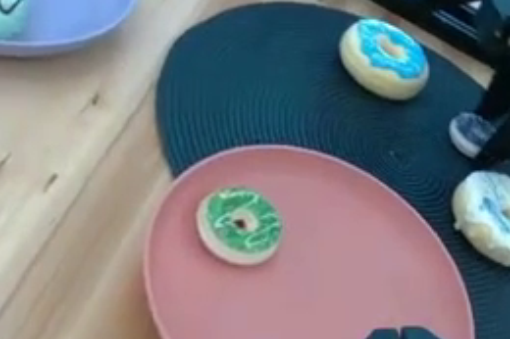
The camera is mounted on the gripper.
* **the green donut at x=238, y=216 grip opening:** 4.9 cm.
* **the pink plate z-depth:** 35.1 cm.
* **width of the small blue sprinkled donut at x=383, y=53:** 8.1 cm.
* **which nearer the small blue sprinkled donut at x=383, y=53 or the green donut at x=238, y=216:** The green donut.
